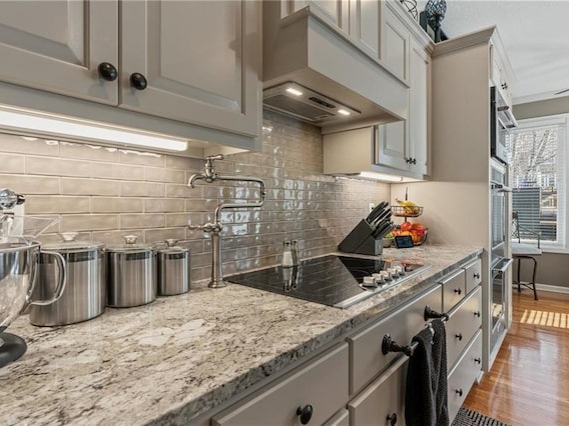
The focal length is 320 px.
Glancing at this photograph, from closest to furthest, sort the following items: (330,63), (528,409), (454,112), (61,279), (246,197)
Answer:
(61,279) < (330,63) < (246,197) < (528,409) < (454,112)

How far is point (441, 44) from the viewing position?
236 cm

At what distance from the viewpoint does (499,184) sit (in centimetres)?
248

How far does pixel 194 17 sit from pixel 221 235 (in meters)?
0.78

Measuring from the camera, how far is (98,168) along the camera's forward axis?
3.35 feet

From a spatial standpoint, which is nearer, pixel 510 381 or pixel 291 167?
pixel 291 167

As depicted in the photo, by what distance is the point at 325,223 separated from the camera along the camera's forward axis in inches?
78.7

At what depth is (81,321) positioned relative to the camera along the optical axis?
32.1 inches

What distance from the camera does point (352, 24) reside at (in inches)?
53.2

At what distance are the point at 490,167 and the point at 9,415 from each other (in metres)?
2.60

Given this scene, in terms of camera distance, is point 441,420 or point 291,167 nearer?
point 441,420

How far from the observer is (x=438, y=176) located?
8.02 ft

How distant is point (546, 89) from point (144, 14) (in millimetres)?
5194

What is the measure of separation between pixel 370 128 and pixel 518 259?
3.79 m

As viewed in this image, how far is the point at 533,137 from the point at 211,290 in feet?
16.8

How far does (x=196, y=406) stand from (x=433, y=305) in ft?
3.86

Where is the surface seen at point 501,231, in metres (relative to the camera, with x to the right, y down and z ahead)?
(1.82, 0.16, 2.67)

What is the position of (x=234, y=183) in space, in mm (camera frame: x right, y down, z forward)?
(-220, -132, 1460)

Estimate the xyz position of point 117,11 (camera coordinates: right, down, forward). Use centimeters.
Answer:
(-37, -45, 74)

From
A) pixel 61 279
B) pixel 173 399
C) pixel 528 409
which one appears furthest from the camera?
pixel 528 409

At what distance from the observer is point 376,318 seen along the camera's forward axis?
100 cm

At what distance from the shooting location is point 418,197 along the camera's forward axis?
2568 millimetres
